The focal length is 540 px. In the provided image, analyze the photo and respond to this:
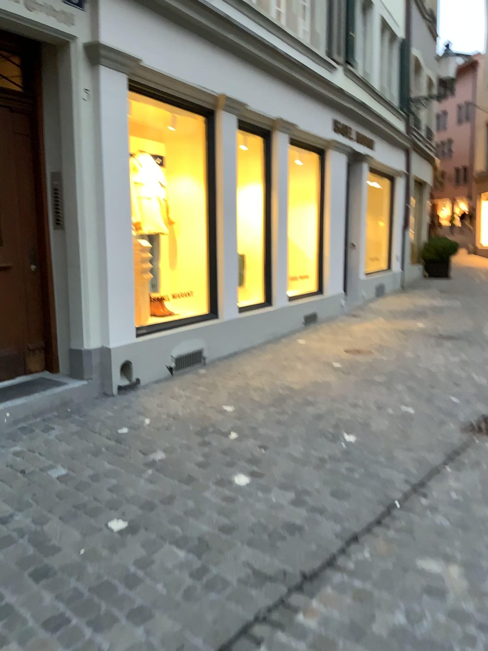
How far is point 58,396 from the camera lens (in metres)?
4.10

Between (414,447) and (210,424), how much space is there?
1366 mm

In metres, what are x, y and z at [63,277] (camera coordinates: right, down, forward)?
(-1.48, -0.34, 4.46)

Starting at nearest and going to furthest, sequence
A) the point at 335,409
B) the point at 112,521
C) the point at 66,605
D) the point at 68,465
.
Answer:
1. the point at 66,605
2. the point at 112,521
3. the point at 68,465
4. the point at 335,409

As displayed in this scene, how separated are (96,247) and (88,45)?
1513 mm

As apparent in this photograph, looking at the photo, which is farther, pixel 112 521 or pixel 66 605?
pixel 112 521

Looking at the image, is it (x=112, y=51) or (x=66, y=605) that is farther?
(x=112, y=51)

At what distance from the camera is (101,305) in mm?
4402

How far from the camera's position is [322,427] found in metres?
3.77

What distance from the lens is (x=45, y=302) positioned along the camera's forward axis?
4.55m

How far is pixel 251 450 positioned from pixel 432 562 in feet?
4.49

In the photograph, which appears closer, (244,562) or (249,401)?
(244,562)

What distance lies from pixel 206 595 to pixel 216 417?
1916 mm

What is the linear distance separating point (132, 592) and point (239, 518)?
2.19 ft

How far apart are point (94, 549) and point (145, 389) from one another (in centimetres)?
233

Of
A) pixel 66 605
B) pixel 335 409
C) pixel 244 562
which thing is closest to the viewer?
pixel 66 605

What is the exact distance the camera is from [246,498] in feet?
9.10

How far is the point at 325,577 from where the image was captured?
2.17m

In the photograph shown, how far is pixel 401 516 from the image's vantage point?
2.61 metres

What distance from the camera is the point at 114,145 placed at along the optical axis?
4297 mm

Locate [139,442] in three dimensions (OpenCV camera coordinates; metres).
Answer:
(-0.66, 0.80, 3.47)

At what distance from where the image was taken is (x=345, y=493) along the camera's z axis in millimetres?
2842

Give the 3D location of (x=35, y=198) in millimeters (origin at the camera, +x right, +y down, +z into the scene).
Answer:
(-1702, -984, 4426)
